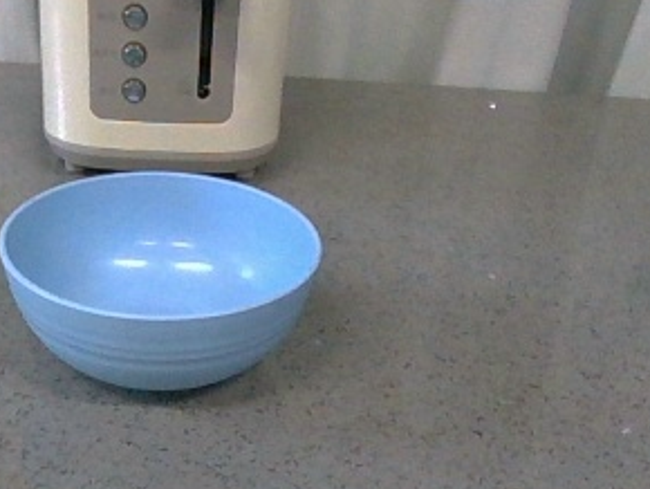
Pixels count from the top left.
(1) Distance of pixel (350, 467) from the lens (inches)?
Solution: Approximately 13.9 inches.
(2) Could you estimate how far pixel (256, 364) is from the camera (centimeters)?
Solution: Around 41.1 centimeters.
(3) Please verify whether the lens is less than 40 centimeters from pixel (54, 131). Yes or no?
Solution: no
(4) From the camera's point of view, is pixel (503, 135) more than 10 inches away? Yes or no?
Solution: yes
